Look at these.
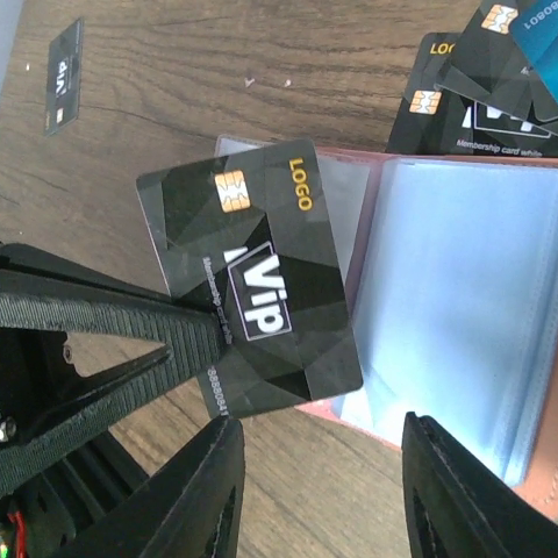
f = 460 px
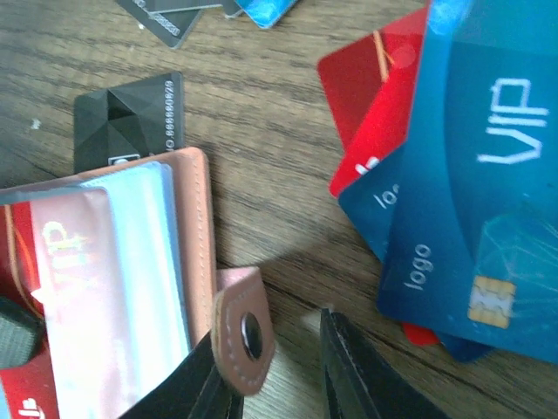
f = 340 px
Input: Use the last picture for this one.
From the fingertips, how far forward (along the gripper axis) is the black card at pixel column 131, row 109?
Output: Approx. 5.9 centimeters.
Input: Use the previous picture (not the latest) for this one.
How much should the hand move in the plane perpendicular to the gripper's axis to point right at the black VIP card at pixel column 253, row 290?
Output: 2.1 centimeters to the left and 0.8 centimeters up in the gripper frame.
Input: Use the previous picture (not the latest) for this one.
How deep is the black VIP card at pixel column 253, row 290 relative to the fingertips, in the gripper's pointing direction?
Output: That'd be 5.4 centimeters.
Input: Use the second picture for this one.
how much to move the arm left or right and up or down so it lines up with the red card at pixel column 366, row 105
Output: The move is 2.3 centimeters to the right and 5.8 centimeters up.
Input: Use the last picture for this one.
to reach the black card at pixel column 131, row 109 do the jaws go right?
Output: no
